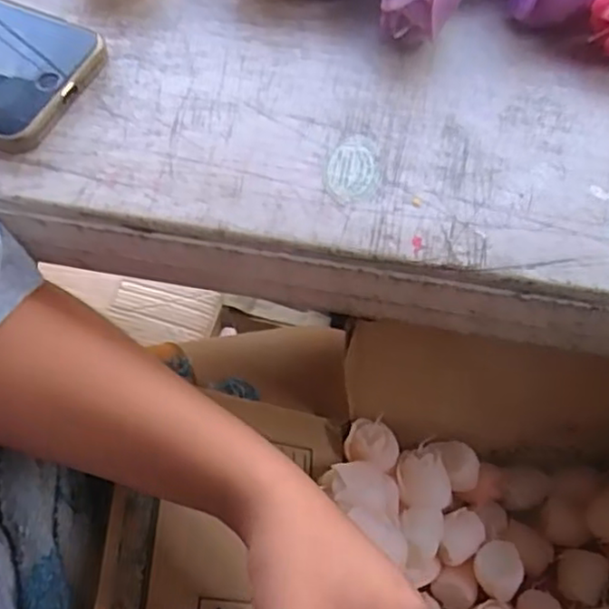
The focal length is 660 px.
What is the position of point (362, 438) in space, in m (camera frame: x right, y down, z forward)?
(0.040, 0.093, 0.448)

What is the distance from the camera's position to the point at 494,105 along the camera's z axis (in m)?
0.337

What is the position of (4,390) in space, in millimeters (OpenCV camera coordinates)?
(-140, 41, 312)

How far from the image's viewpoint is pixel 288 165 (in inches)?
12.55

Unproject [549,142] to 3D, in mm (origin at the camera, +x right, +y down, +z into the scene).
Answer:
(118, -77, 324)

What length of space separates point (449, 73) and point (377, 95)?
0.132 ft

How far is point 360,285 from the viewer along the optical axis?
0.306 m

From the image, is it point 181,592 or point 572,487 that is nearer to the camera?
point 181,592

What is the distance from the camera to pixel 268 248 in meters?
0.303

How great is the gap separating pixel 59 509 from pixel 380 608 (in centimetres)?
21.4

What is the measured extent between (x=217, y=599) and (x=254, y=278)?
0.649 ft

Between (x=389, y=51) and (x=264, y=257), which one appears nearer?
(x=264, y=257)

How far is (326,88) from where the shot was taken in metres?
0.343

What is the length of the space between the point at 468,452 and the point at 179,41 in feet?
1.080

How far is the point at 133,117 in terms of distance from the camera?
1.097 ft

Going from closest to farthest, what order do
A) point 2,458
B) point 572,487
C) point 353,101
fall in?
point 353,101, point 2,458, point 572,487

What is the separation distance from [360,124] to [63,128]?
0.142 meters

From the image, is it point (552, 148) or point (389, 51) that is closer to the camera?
point (552, 148)

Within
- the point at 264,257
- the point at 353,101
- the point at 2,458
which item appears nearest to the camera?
the point at 264,257

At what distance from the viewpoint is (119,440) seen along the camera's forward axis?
0.302m

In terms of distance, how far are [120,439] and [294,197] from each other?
0.137 metres

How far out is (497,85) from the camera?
34.5 centimetres

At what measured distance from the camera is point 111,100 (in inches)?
13.41
